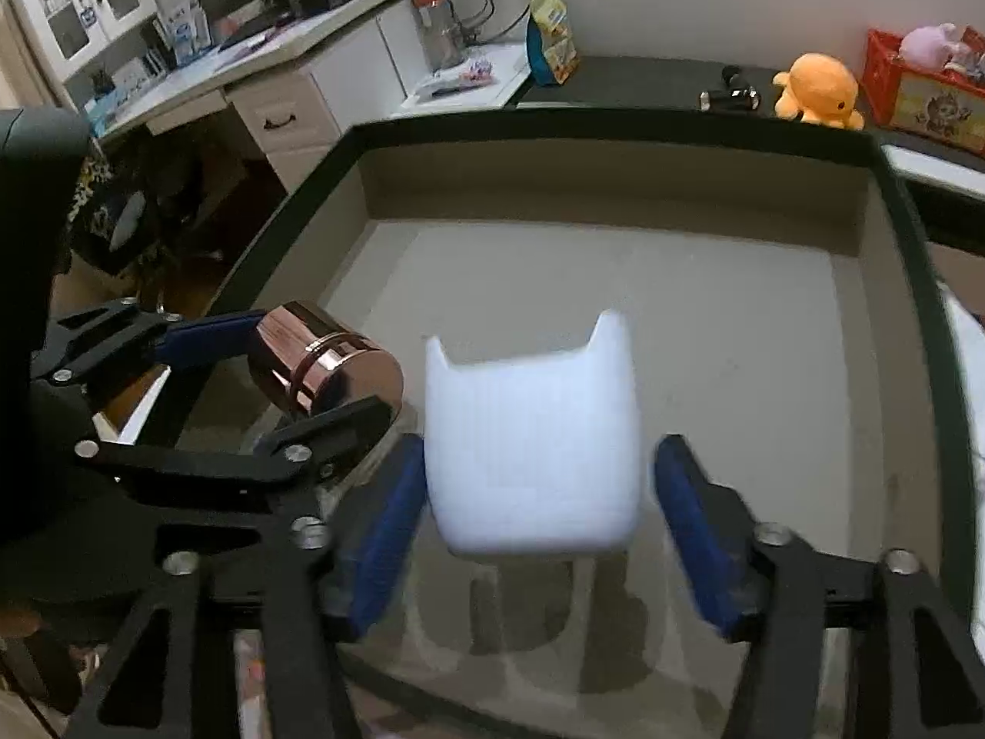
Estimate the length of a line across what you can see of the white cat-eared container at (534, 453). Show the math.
True size ≈ 4.6 cm
Edges: (423, 449), (640, 429)
Size in the image = √((640 − 423)² + (449 − 429)²) = 218 px
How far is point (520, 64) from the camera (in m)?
1.004
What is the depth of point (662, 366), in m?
0.176
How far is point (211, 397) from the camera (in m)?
0.171
